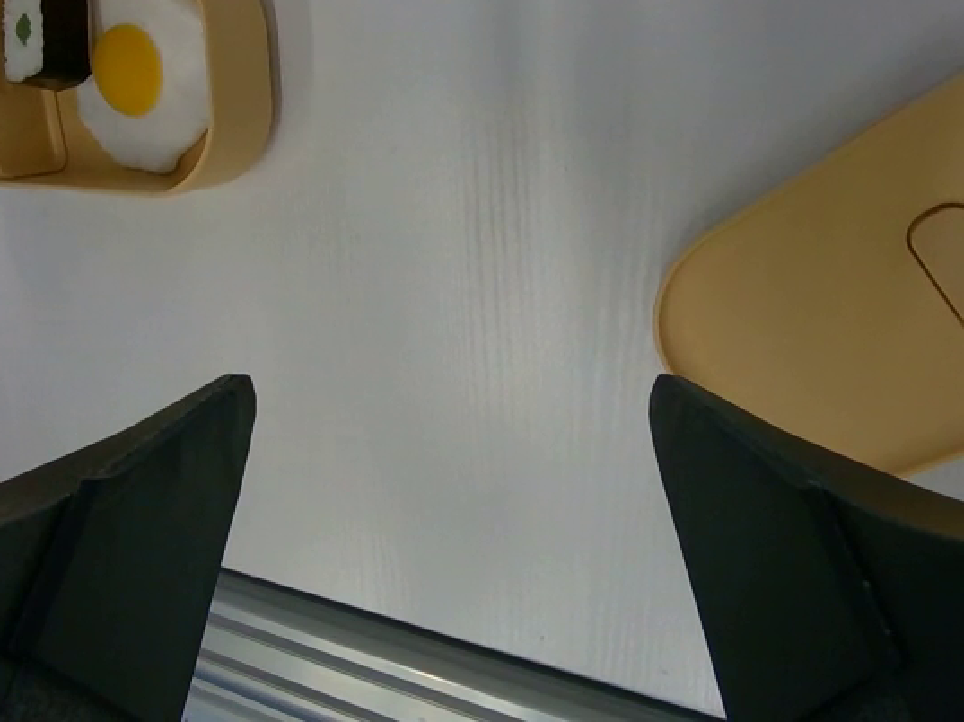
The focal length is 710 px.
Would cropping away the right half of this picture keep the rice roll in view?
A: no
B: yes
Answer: B
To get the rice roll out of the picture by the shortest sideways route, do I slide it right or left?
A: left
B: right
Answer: A
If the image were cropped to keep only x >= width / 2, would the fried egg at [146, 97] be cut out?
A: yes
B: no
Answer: A
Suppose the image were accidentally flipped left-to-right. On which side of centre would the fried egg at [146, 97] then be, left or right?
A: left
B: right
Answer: B
